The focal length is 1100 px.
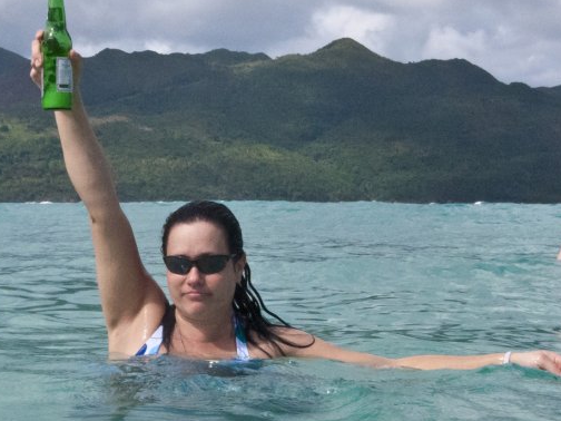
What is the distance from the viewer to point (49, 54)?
13.6ft

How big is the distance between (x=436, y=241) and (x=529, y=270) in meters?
9.88

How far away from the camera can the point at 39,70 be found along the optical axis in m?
4.14

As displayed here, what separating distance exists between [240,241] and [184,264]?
360 mm

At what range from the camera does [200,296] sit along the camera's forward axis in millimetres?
4813

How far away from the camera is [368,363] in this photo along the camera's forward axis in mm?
5259

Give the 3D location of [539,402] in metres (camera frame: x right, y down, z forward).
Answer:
(1.17, 0.87, 5.07)

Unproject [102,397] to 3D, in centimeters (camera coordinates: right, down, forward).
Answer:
(-81, 85, 498)

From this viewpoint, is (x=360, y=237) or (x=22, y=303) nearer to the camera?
(x=22, y=303)

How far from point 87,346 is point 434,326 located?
303 centimetres

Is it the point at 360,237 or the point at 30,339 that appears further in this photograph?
the point at 360,237

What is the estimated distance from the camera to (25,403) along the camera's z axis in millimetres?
5040

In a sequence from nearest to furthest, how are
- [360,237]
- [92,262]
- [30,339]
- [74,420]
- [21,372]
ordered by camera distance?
[74,420] < [21,372] < [30,339] < [92,262] < [360,237]

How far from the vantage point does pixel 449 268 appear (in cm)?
1550

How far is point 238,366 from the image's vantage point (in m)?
5.10

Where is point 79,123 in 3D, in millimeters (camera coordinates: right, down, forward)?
(-791, -344, 4275)

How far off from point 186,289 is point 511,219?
133 feet

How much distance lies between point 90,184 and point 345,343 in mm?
4002

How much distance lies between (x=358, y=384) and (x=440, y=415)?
1.84ft

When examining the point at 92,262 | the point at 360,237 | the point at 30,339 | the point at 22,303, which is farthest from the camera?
the point at 360,237

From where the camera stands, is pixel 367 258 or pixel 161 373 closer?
pixel 161 373

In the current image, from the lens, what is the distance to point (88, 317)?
930 cm

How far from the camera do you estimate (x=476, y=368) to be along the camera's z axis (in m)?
5.30
